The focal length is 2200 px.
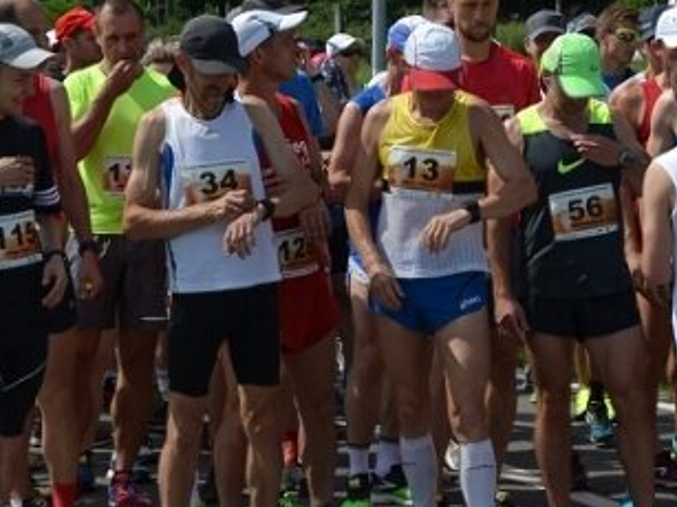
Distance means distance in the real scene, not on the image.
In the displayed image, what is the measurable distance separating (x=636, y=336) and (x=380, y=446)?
2302 millimetres

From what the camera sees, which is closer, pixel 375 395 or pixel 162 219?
pixel 162 219

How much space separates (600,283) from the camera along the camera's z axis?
332 inches

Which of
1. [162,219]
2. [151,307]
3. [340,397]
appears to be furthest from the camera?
[340,397]

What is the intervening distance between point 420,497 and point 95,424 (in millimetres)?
2502

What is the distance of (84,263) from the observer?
8.63 metres

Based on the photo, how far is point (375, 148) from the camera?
8435 millimetres

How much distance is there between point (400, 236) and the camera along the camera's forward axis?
8331mm

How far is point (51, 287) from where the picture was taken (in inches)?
316

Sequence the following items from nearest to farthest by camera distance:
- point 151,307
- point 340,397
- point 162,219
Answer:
point 162,219 < point 151,307 < point 340,397

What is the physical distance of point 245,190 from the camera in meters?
8.05

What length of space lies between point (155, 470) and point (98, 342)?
1.45 metres

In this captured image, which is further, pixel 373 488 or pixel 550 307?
pixel 373 488

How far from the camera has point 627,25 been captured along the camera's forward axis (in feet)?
38.6

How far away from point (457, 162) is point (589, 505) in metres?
2.22

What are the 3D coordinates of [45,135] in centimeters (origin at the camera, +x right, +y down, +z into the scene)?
(-109, -44, 822)

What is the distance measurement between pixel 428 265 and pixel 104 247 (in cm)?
199

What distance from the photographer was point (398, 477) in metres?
10.4

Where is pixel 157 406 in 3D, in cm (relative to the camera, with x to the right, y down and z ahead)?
(-102, 86, 1254)

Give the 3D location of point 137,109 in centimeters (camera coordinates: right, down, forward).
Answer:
(-88, -64, 970)

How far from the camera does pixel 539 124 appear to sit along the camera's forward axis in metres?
8.56

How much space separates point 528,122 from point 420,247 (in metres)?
0.75

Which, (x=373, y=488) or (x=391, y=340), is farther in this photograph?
(x=373, y=488)
